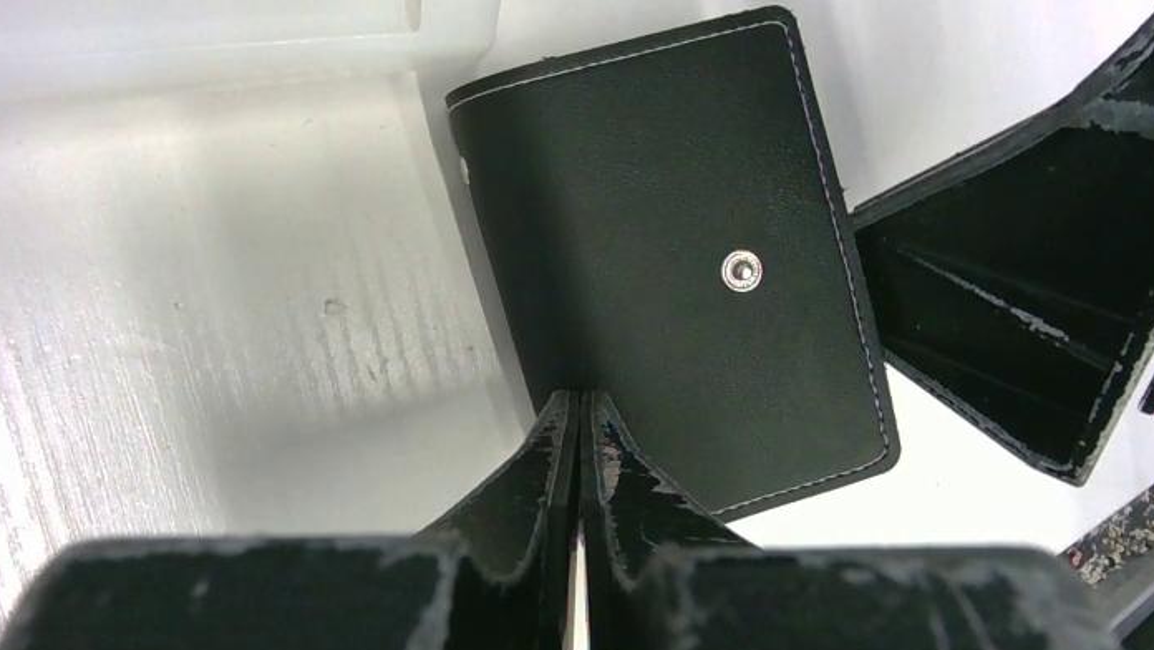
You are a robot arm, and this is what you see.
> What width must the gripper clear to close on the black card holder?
about 0.077 m
